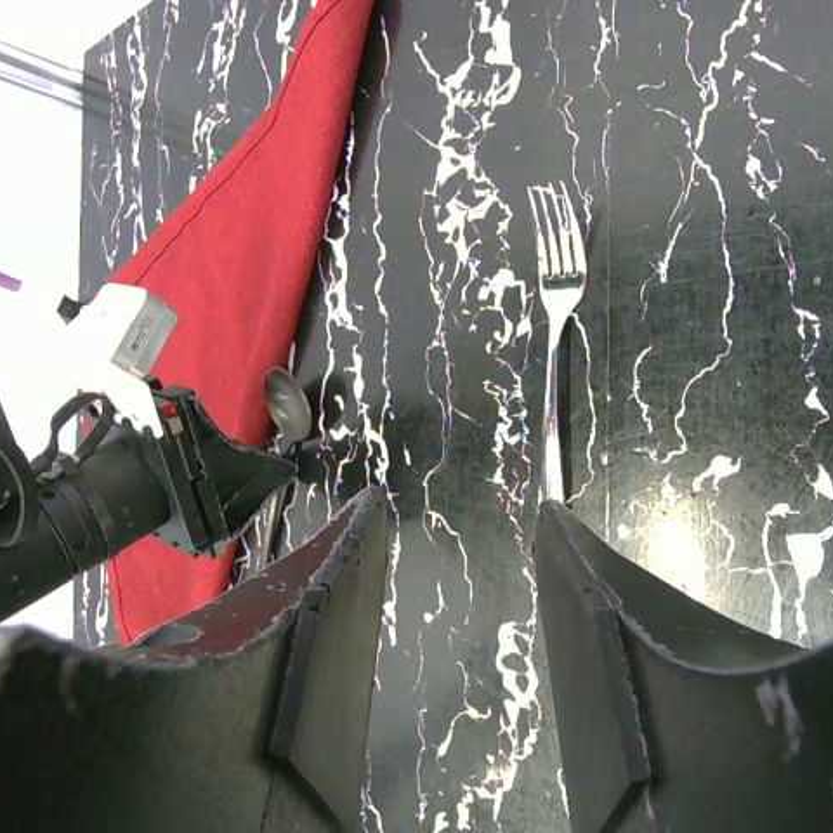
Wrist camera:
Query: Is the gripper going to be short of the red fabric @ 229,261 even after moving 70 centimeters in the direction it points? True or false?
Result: False.
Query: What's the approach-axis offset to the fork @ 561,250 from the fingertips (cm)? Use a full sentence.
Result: In the pointing direction, the distance still to close between the jaws and the fork @ 561,250 is 21.1 centimeters.
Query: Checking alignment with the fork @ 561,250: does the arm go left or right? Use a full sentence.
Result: Relative to my fingers, the fork @ 561,250 is on my right.
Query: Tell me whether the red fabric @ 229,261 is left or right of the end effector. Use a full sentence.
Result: With the gripper as reference, the red fabric @ 229,261 sits to the left.
